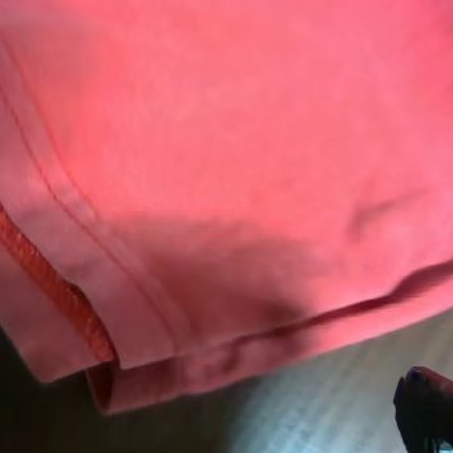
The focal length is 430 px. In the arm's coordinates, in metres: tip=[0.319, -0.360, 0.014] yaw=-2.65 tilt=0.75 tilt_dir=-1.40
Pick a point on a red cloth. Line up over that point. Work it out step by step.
Red cloth: pixel (279, 168)
Spot straight below the gripper: (169, 385)
Error right in the picture ≈ 0.034 m
Error up in the picture ≈ 0.066 m
Picture right, in the arm's axes = (cos(yaw), sin(yaw)) = (cos(-2.65), sin(-2.65)) = (-0.882, -0.472)
Picture up, in the arm's axes = (-sin(yaw), cos(yaw)) = (0.472, -0.882)
Move = error right · picture right + error up · picture up = 0.034 · (-0.882, -0.472) + 0.066 · (0.472, -0.882) = (0.001, -0.074) m
New position = tip + move = (0.319, -0.360) + (0.001, -0.074) = (0.320, -0.434) m
Length of the move = √(0.001² + (-0.074)²) = 0.074 m
Lined up before moving (within 0.02 m)? 0.074 ≥ 0.02, so no
